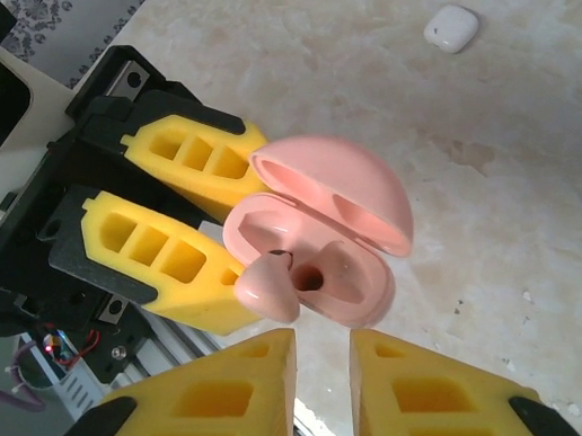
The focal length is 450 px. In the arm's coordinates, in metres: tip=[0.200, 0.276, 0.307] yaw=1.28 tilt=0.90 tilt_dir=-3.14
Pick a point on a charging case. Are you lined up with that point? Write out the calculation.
Charging case: pixel (360, 285)
Where the gripper would land, going straight down: (448, 360)
Gap right in the image ≈ 0.005 m (measured in the arm's xy plane; from this camera angle, the point appears left of the landing spot)
Gap up in the image ≈ 0.015 m
Image right, in the arm's axes = (cos(yaw), sin(yaw)) = (cos(1.28), sin(1.28)) = (0.287, 0.958)
Image up, in the arm's axes = (-sin(yaw), cos(yaw)) = (-0.958, 0.287)
Move = gap right × image right + gap up × image up = 0.005 × (0.287, 0.958) + 0.015 × (-0.958, 0.287) = (-0.013, 0.009) m
Target = tip + move = (0.200, 0.276) + (-0.013, 0.009) = (0.187, 0.285) m
Length of the move = √((-0.013)² + 0.009²) = 0.016 m
Lined up (within 0.02 m)? 0.016 < 0.02, so yes
